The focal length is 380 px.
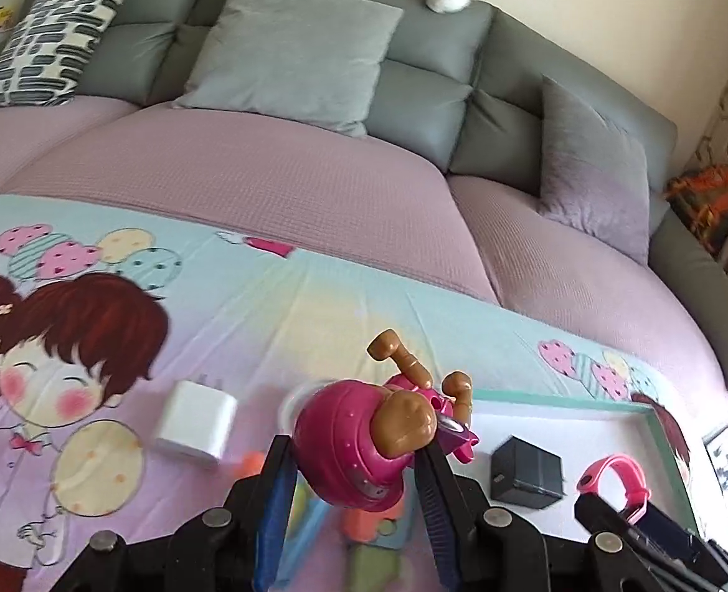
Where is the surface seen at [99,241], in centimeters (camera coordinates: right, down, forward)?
(-25.5, -6.2, 30.7)

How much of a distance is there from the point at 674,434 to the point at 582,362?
17.8 centimetres

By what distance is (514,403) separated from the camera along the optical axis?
0.288m

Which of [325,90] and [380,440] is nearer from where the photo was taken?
[380,440]

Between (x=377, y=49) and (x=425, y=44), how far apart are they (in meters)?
0.176

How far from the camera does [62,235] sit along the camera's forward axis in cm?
29.6

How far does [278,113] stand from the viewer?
704mm

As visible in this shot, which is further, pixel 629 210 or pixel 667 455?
pixel 629 210

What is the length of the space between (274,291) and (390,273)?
0.143 meters

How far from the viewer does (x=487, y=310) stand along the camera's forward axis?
0.415 meters

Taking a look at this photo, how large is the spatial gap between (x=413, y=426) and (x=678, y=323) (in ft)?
3.045

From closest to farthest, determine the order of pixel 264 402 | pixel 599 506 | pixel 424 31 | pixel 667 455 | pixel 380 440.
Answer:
pixel 380 440
pixel 599 506
pixel 264 402
pixel 667 455
pixel 424 31

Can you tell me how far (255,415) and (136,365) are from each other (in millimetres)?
93

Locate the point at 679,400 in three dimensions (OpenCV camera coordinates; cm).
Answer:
(49.3, 13.8, 42.8)

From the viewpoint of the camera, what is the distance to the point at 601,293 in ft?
1.915

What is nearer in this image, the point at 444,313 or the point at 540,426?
the point at 540,426

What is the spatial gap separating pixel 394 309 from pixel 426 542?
0.693ft

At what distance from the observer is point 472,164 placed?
0.920 metres

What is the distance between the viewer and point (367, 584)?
0.565ft

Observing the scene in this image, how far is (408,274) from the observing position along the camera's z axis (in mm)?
449

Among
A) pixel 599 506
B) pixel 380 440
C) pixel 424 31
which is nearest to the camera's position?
pixel 380 440

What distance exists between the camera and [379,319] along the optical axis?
0.342 metres

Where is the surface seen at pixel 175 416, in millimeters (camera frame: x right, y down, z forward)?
(-108, 66, 192)
